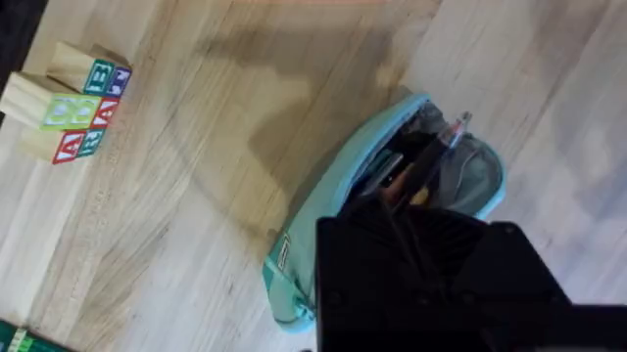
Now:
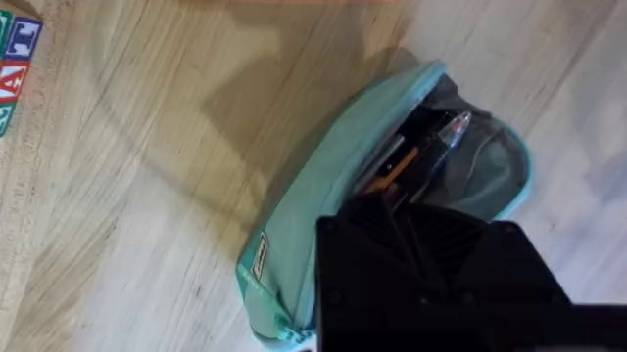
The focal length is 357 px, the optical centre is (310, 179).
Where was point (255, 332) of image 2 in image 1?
[276, 320]
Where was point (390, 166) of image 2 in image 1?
[391, 178]
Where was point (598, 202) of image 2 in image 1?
[592, 219]
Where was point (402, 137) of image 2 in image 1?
[401, 155]
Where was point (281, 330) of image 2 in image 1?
[297, 307]
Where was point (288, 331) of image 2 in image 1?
[303, 308]
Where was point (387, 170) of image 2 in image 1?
[389, 181]
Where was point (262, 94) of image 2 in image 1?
[289, 122]
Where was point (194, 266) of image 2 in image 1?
[228, 266]
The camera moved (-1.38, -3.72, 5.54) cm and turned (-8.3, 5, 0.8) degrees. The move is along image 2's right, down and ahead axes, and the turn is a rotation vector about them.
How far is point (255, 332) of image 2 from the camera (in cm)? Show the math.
Same point in image 1: (276, 320)
Lens distortion: small
Corrected for the turn = (276, 320) rotated by (8.3, -5, -0.8) degrees = (248, 265)
Parallax in y = 265 - 332 = -67 px
Pixels from centre = 265 - 179 = 86 px
Depth = (focal length * move down - pixels from centre * move ahead) / parallax = (357 * (-3.72) - 86 * 5.54) / (-67) = (-1328.04 - 476.44) / (-67) = -1804.48 / (-67) = 26.9 cm
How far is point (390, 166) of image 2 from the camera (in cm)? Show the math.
Same point in image 1: (391, 178)
Lens distortion: small
Corrected for the turn = (391, 178) rotated by (8.3, -5, -0.8) degrees = (359, 125)
Parallax in y = 125 - 166 = -41 px
Pixels from centre = 125 - 179 = -54 px
Depth = (focal length * move down - pixels from centre * move ahead) / parallax = (357 * (-3.72) - (-54) * 5.54) / (-41) = (-1328.04 - (-299.16)) / (-41) = -1028.88 / (-41) = 25.1 cm
